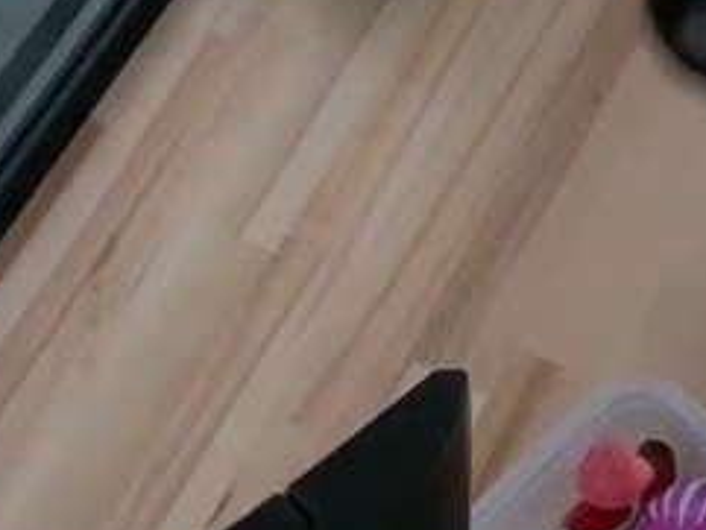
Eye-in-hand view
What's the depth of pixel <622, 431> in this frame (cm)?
It's 36.9 cm away.
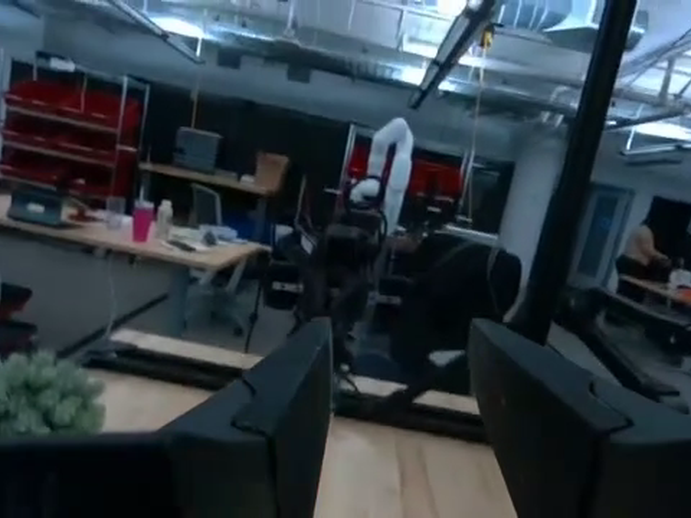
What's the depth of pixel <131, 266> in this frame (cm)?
It's 391.8 cm away.
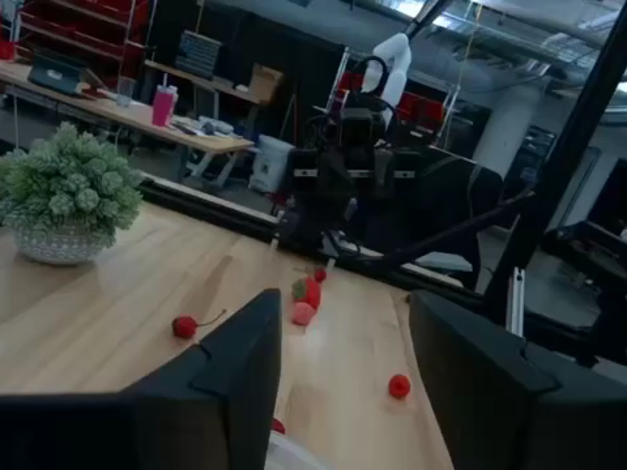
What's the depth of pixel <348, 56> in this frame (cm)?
It's 395.1 cm away.
